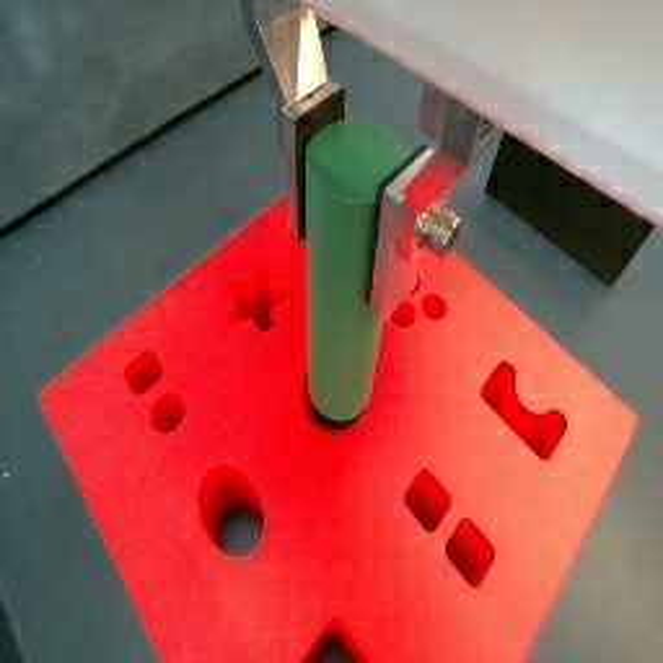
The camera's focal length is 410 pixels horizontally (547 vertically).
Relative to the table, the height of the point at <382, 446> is 1.9 in.
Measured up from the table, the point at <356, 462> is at 1.9 in.
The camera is 9.5 in above the table.
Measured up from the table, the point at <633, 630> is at 0.0 in.
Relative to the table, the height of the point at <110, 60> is 1.9 in.
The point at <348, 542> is 1.9 in above the table.
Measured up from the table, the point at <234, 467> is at 1.9 in.
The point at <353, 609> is 1.9 in above the table.
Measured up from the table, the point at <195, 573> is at 1.9 in.
